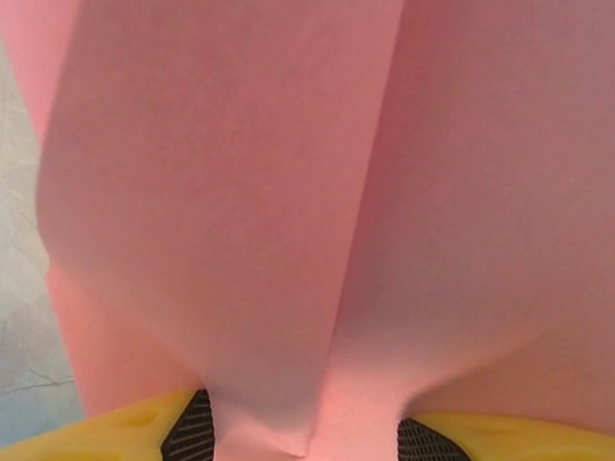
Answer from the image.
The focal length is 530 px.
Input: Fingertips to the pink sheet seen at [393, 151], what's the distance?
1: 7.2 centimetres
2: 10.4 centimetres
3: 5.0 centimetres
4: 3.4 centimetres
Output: 3: 5.0 centimetres
